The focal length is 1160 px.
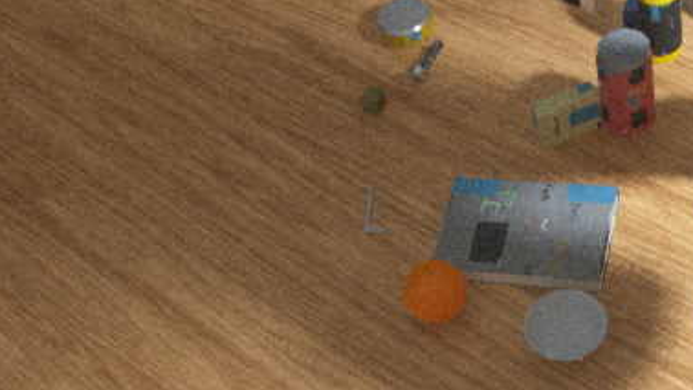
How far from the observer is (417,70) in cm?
172.4

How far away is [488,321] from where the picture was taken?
146.0 centimetres

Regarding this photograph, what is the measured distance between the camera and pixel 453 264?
4.904ft

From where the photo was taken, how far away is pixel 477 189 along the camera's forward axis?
1.561m

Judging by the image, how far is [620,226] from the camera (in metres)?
1.499

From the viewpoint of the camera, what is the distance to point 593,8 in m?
1.738

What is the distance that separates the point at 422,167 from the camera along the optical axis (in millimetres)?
1645

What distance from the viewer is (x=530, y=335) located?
1.408 meters
